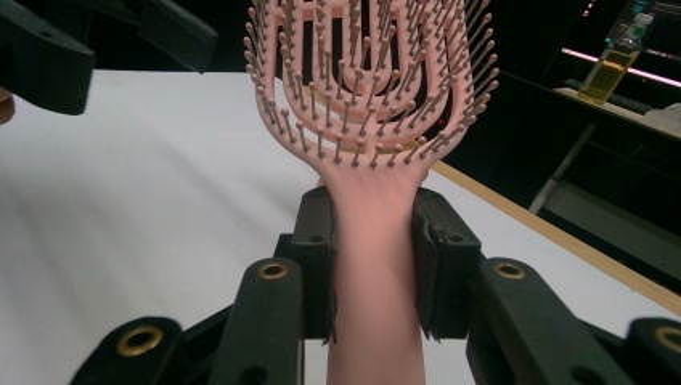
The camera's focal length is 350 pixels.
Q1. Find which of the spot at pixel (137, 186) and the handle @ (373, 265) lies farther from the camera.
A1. spot at pixel (137, 186)

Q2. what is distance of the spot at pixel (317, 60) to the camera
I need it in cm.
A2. 9.2

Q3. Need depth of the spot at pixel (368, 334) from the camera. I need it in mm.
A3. 82

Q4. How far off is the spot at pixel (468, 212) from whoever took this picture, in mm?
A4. 391

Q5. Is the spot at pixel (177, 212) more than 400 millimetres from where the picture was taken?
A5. Nope.

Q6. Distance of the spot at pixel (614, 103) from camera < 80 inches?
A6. Yep.

